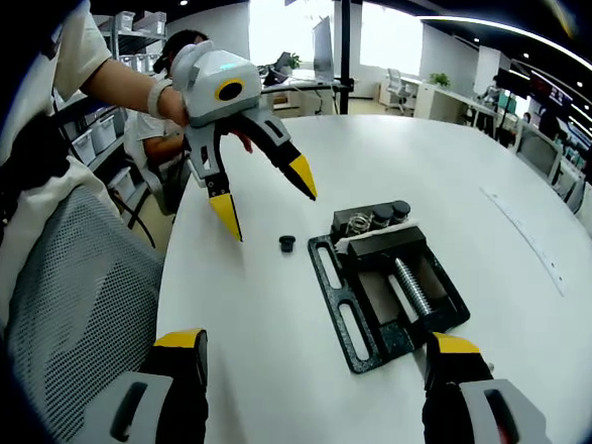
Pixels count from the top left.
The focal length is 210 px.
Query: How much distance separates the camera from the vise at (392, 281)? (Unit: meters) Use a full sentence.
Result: The camera sees the vise at (392, 281) at a depth of 0.17 m.
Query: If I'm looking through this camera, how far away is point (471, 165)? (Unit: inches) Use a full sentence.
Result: The distance from the camera to point (471, 165) is 16 in.
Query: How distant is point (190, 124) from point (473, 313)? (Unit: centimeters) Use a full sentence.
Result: The distance from point (473, 313) to point (190, 124) is 36 cm.
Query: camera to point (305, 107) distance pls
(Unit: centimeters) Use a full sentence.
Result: The depth of point (305, 107) is 272 cm.
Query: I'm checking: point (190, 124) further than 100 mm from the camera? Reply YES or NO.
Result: YES
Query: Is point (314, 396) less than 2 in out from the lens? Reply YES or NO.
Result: NO
